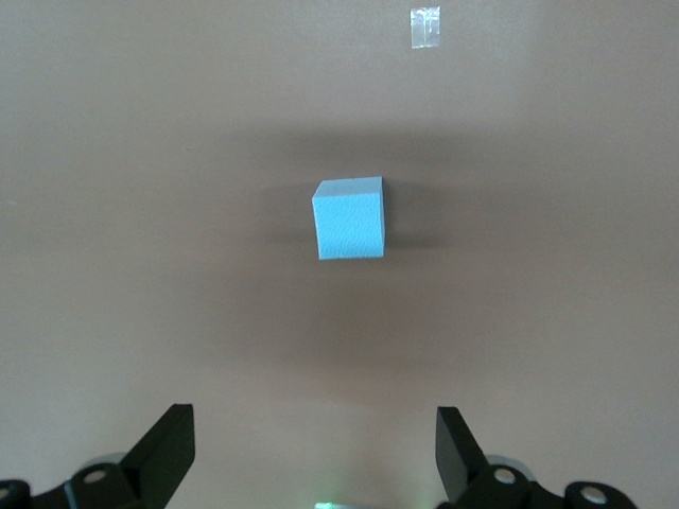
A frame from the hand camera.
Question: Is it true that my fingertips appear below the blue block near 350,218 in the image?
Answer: yes

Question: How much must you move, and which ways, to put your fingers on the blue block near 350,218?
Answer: right by 0.7 inches; up by 3.1 inches; forward by 7.9 inches

